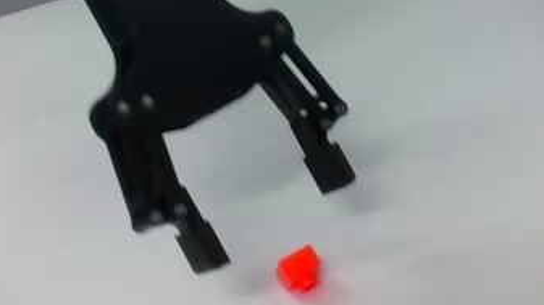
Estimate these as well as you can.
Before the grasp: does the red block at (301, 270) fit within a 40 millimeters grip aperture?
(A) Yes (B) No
(A)
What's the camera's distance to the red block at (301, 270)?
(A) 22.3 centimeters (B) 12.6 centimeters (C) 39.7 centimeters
(C)
